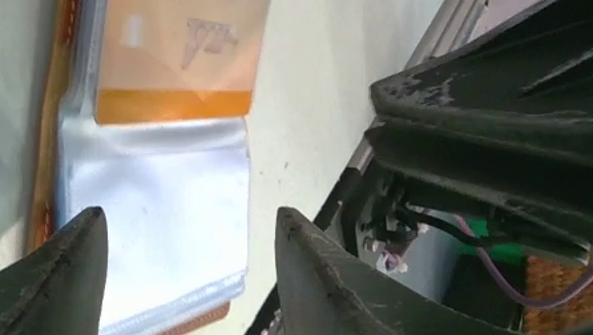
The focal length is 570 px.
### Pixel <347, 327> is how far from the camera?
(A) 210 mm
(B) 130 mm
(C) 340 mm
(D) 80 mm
(D)

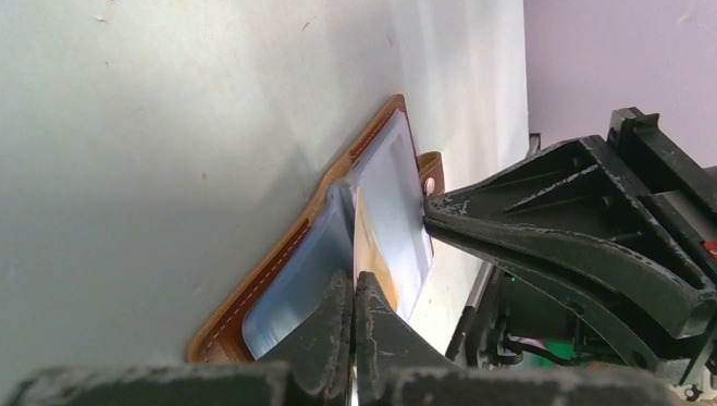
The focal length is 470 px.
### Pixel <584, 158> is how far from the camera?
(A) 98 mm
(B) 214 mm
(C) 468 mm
(B)

